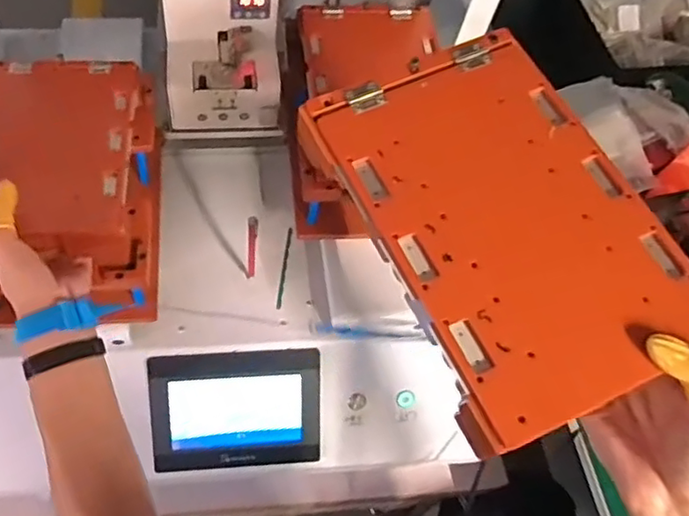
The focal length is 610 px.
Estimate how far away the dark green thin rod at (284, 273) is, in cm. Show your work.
Edges: (290, 227), (277, 309)
Real size ≈ 10.5 cm
Apparent size = √((290 − 277)² + (309 − 227)²) = 83 px
Depth = focal length × real size / apparent size = 610 × 10.5 / 83 = 77.2 cm
